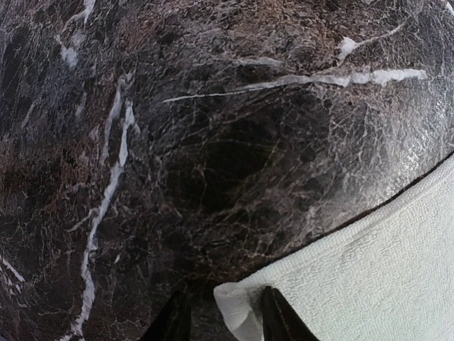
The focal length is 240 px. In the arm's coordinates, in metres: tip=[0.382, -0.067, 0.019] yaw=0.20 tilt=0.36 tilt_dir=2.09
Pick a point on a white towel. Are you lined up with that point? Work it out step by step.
White towel: at (374, 280)
Spot straight below the gripper: (227, 295)
Offset right in the image ≈ 0.068 m
Offset up in the image ≈ 0.003 m
Image right, in the arm's axes = (cos(yaw), sin(yaw)) = (cos(0.20), sin(0.20)) = (0.980, 0.199)
Image up, in the arm's axes = (-sin(yaw), cos(yaw)) = (-0.199, 0.980)
Move = offset right · image right + offset up · image up = 0.068 · (0.980, 0.199) + 0.003 · (-0.199, 0.980) = (0.066, 0.016) m
New position = tip + move = (0.382, -0.067) + (0.066, 0.016) = (0.448, -0.051) m
Distance to move = √(0.066² + 0.016²) = 0.068 m
Lined up (within 0.02 m)? 0.068 ≥ 0.02, so no
